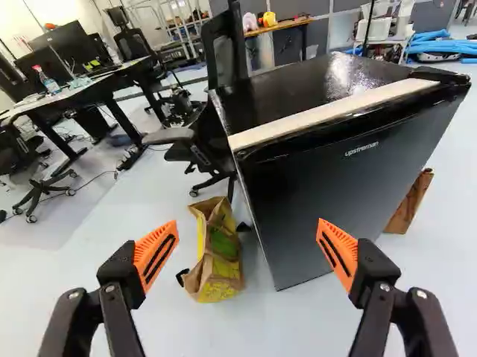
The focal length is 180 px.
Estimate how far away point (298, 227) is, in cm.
47.3
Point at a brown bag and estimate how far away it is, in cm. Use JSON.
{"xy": [399, 222], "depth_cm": 86.1}
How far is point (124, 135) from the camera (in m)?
2.542
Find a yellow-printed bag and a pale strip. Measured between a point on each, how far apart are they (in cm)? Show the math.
Yellow-printed bag: at (214, 280), depth ≈ 74.3 cm
Pale strip: at (291, 124), depth ≈ 31.6 cm
Difference in the image plane ≈ 55.1 cm
Depth difference = 74.3 - 31.6 = 42.7 cm
Distance = √(difference in the image plane² + depth difference²) = √(55.1² + 42.7²) = 69.7 cm
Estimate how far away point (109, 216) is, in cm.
145.4
